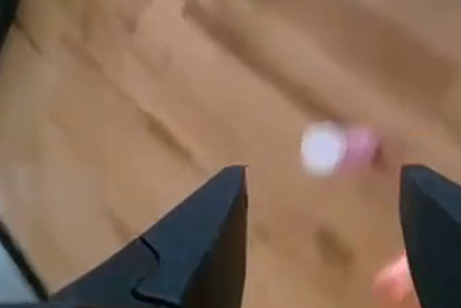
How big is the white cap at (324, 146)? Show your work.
True size ≈ 3.1 cm
Edge pixels: (324, 123), (324, 176)
Size in the image = 176 - 123 = 53 px
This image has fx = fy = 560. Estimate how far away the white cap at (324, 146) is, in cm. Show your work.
Depth = focal length * true size / size in the image = 560 * 3.1 / 53 = 32.8 cm
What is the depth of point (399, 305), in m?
0.356
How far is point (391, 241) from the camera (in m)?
0.360
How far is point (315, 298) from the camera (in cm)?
38.9
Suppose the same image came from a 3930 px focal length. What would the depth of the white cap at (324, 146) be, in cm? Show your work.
Depth = focal length * true size / size in the image = 3930 * 3.1 / 53 = 229.9 cm
